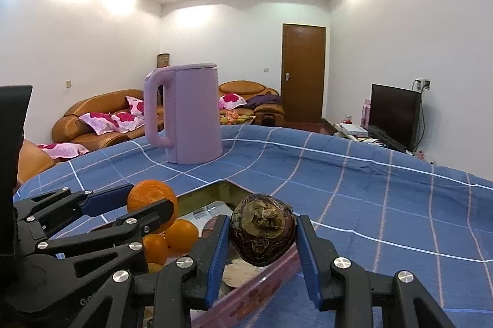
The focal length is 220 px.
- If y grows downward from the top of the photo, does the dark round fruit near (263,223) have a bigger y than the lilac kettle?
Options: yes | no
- yes
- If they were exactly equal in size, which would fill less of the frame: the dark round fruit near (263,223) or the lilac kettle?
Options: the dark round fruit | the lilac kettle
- the lilac kettle
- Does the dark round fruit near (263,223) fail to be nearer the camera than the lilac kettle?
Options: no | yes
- no
